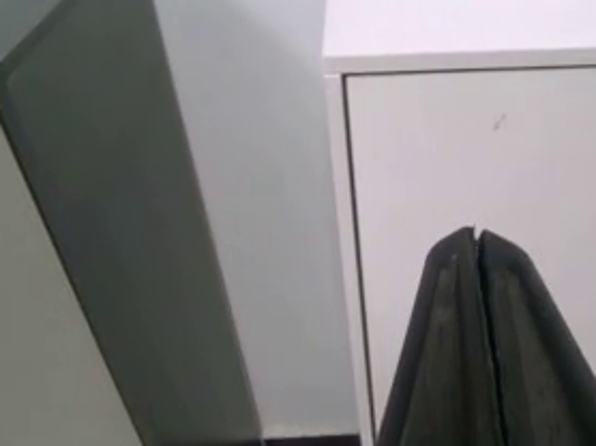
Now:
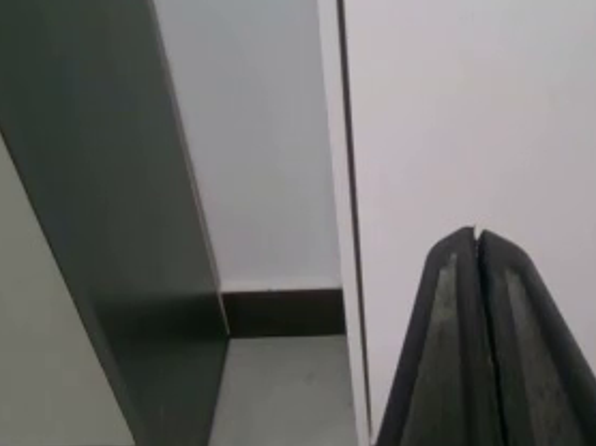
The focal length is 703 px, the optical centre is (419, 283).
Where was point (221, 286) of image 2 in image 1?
[263, 432]
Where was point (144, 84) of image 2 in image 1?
[214, 326]
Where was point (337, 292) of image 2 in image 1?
[356, 435]
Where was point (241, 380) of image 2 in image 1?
out of view
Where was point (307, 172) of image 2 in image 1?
[334, 357]
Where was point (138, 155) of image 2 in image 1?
[211, 383]
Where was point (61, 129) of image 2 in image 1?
[171, 413]
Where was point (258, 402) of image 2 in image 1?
out of view
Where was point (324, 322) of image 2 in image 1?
out of view
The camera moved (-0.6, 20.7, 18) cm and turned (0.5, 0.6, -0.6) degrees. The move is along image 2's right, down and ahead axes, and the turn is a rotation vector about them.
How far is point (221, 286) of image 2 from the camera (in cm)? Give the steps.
Same point in image 1: (263, 432)
Lens distortion: small
Without the rotation = (263, 432) rotated by (-0.5, -0.6, 0.6) degrees = (253, 437)
Disparity in y = 437 − 286 = 151 px
Pixels from centre = 437 − 283 = 154 px
Depth = (focal length × move down − pixels from centre × move ahead) / disparity = (703 × 20.7 − 154 × 18) / 151 = (14552.1 − 2772) / 151 = 11780.1 / 151 = 78.0 cm
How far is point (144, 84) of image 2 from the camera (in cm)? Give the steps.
Same point in image 1: (214, 326)
Lens distortion: small
Without the rotation = (214, 326) rotated by (-0.5, -0.6, 0.6) degrees = (205, 330)
Disparity in y = 330 − 84 = 246 px
Pixels from centre = 330 − 283 = 47 px
Depth = (focal length × move down − pixels from centre × move ahead) / disparity = (703 × 20.7 − 47 × 18) / 246 = (14552.1 − 846) / 246 = 13706.1 / 246 = 55.7 cm
